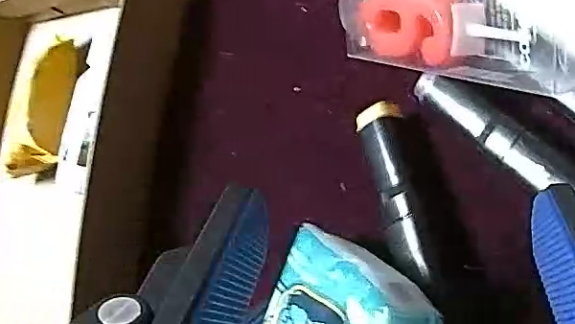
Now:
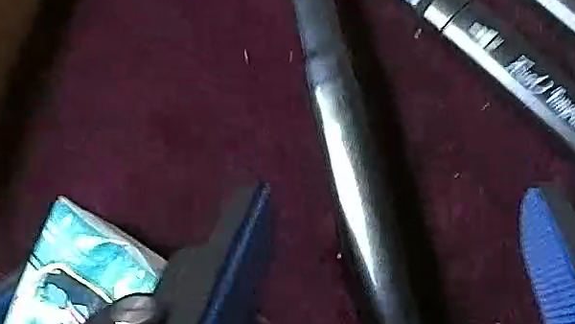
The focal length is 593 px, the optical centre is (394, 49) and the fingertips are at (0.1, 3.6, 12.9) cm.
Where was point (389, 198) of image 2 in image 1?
[459, 295]
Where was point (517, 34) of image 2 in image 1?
[569, 157]
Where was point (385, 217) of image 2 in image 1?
[456, 311]
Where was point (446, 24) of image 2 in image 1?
[506, 152]
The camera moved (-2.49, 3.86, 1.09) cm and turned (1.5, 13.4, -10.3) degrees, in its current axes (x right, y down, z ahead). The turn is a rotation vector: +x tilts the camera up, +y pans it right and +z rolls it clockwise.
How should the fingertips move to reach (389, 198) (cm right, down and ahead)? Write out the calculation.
Match in image 1: (459, 295)
Lens distortion: too large to triangulate
Depth ≈ 13.0 cm
Right of the camera = (x − centre x) × depth / focal length = (389 − 394) × 13.0 / 593 = -0.1 cm
Down from the camera = (y − centre y) × depth / focal length = (198 − 49) × 13.0 / 593 = 3.3 cm
Offset = (right, down, depth) − fingertips = (-0.1, 3.3, 13.0) − (0.1, 3.6, 12.9) = (-0.2, -0.3, 0.1) cm
Would the fingertips close on that exact spot? yes
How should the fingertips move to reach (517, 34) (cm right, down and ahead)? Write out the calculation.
Match in image 1: (569, 157)
Lens distortion: small
Corrected for the turn = (569, 157) rotated by (-1.5, -13.4, 10.3) degrees = (404, 185)
Disparity in y = 185 − 34 = 151 px
Pixels from centre = 185 − 49 = 136 px
Depth = (focal length × move down − pixels from centre × move ahead) / disparity = (593 × 3.86 − 136 × 1.09) / 151 = (2288.98 − 148.24) / 151 = 2140.74 / 151 = 14.2 cm
Right of the camera = (x − centre x) × depth / focal length = (517 − 394) × 14.2 / 593 = 2.9 cm
Down from the camera = (y − centre y) × depth / focal length = (34 − 49) × 14.2 / 593 = -0.4 cm
Offset = (right, down, depth) − fingertips = (2.9, -0.4, 14.2) − (0.1, 3.6, 12.9) = (2.8, -4.0, 1.3) cm
Would the fingertips close on that exact spot? no
